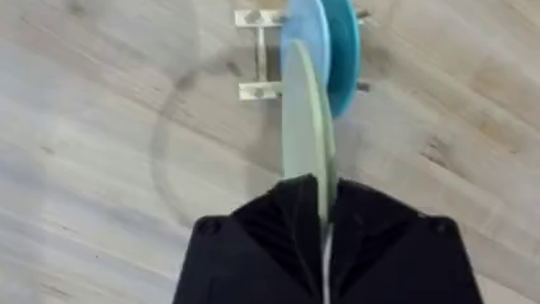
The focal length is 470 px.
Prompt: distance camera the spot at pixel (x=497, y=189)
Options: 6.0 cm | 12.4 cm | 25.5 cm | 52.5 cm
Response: 52.5 cm

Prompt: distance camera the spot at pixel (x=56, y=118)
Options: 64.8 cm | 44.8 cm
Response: 44.8 cm

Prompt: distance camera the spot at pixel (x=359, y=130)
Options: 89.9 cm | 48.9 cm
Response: 48.9 cm

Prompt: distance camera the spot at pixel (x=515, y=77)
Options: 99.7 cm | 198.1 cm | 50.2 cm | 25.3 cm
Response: 50.2 cm

